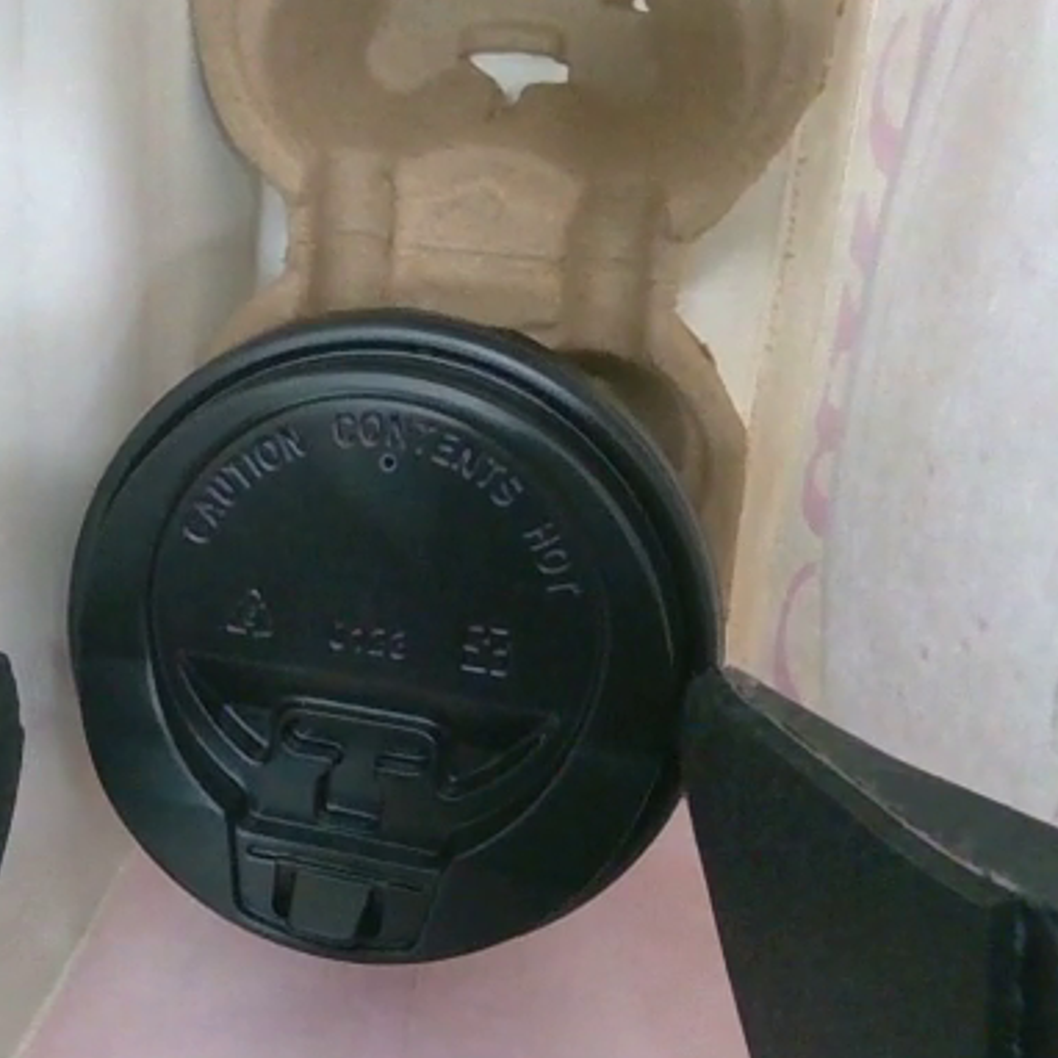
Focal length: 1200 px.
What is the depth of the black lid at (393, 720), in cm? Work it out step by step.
True size: about 8.2 cm
Endpoints: (393, 314), (393, 959)
Size in the image = 959 - 314 = 645 px
Depth = focal length * true size / size in the image = 1200 * 8.2 / 645 = 15.3 cm
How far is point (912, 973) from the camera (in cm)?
8.6
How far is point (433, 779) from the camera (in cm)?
14.9
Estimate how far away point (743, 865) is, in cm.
12.3
